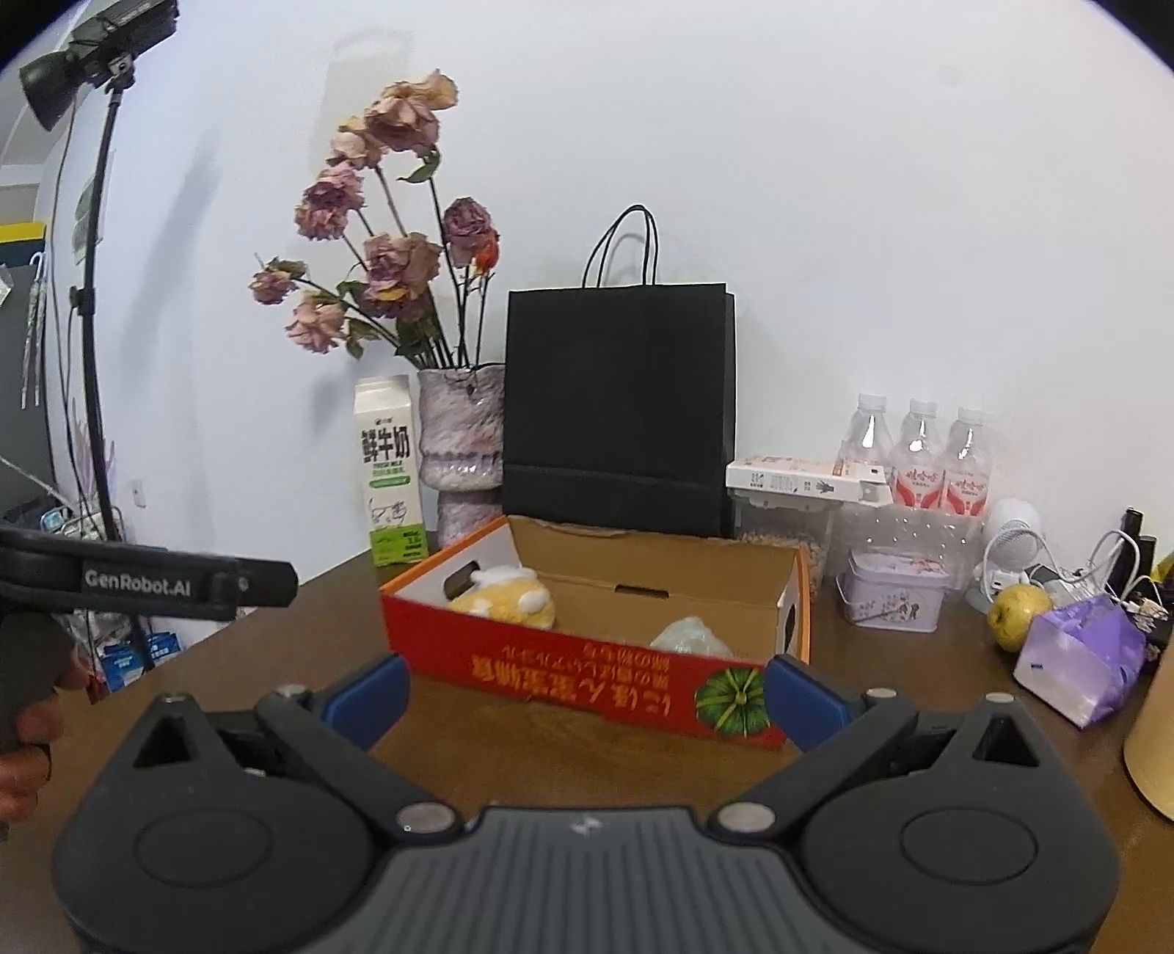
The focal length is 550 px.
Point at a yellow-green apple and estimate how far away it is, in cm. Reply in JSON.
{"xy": [1021, 617], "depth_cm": 39.1}
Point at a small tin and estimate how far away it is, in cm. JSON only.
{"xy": [892, 595], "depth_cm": 48.0}
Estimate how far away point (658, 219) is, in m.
0.582
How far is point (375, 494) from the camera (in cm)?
63.6
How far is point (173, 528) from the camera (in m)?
1.186
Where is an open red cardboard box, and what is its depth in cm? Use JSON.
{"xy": [588, 679], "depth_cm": 37.2}
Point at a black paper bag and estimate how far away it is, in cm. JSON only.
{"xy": [621, 412], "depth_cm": 55.9}
